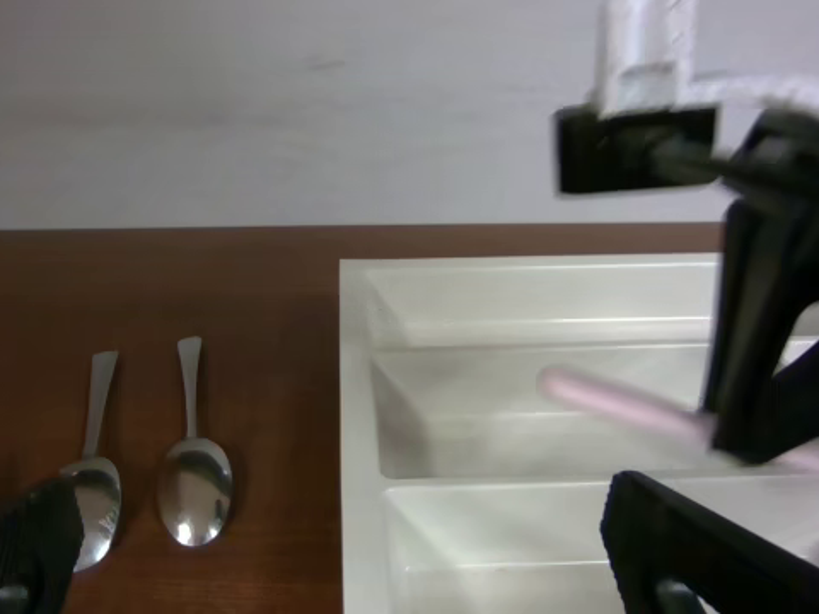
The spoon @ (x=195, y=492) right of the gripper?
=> No
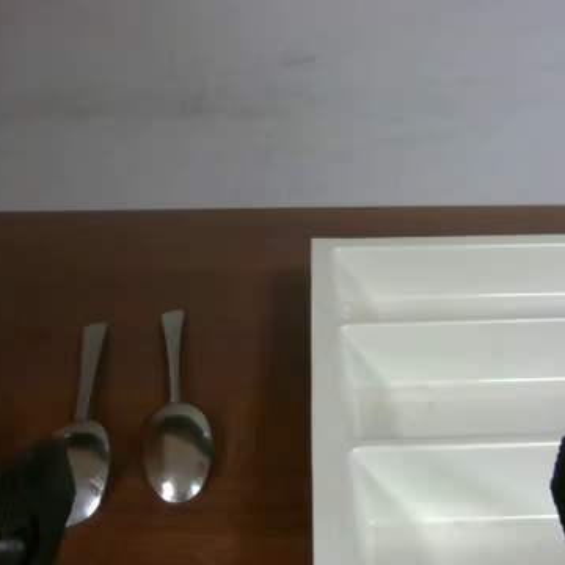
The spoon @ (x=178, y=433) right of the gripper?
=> No
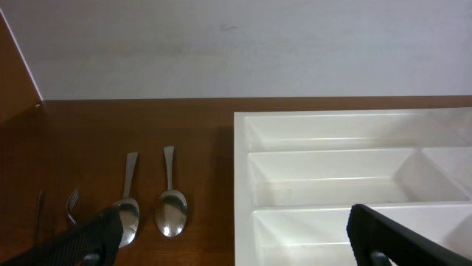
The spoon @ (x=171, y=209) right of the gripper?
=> No
